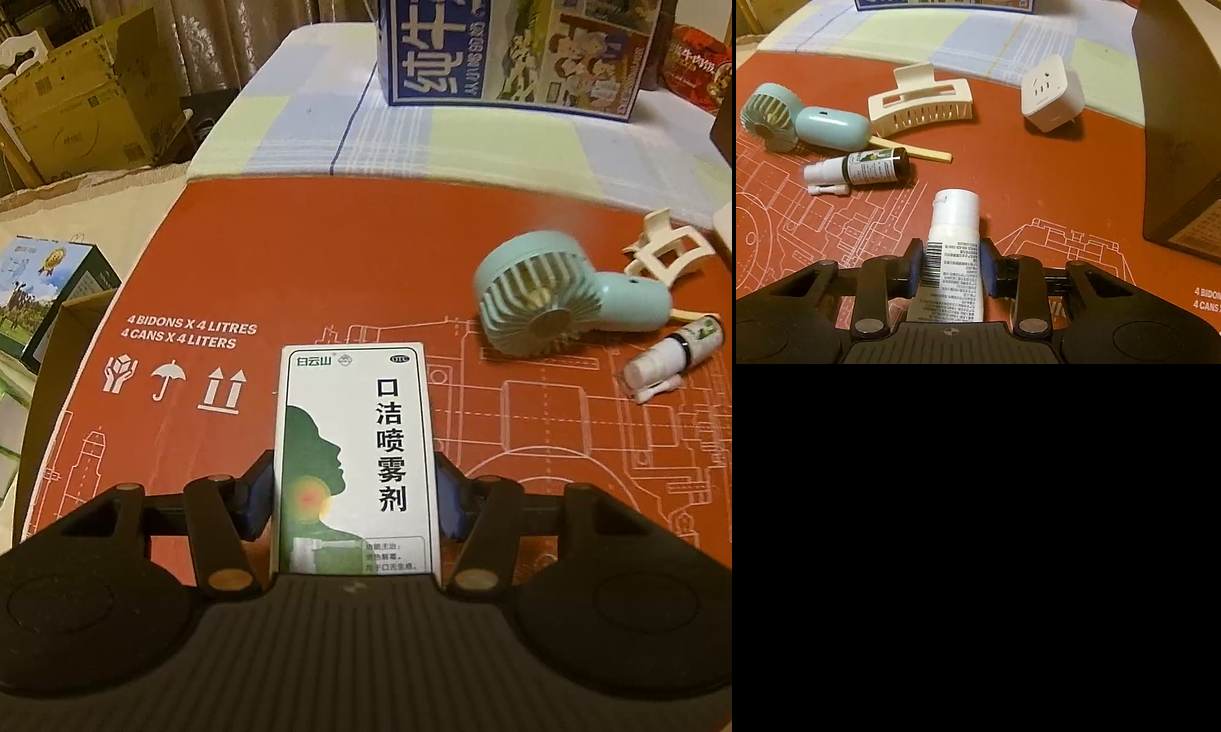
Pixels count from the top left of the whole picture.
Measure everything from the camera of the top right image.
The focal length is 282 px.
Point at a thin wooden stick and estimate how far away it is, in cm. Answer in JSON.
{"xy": [922, 151], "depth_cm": 21.8}
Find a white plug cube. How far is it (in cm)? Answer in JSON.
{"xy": [1051, 92], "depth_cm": 19.6}
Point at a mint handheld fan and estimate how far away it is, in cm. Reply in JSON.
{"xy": [801, 125], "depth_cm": 20.6}
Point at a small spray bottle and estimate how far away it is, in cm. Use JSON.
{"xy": [862, 167], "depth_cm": 19.2}
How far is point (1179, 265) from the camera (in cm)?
15.3
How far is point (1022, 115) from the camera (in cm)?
23.9
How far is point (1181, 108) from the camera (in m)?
0.15
